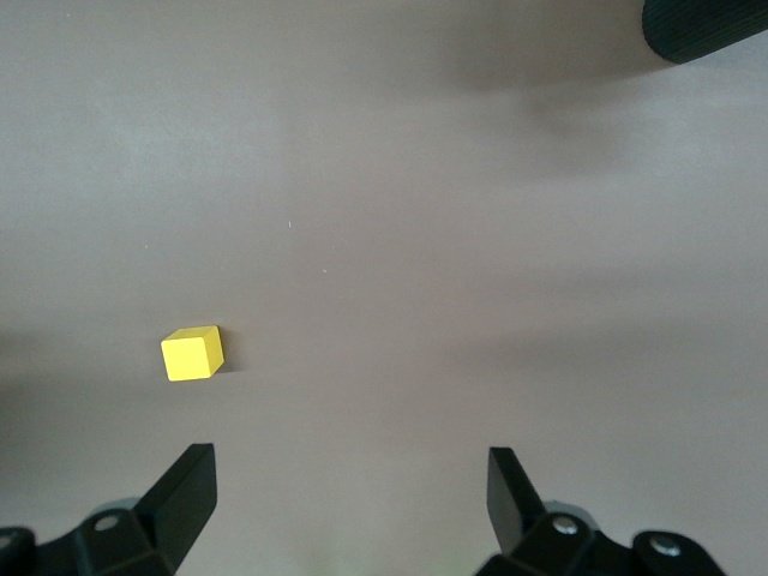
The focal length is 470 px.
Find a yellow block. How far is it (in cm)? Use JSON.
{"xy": [193, 354], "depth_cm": 51.7}
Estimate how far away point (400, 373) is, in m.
0.578
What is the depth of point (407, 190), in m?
0.532
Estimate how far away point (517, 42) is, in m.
0.500
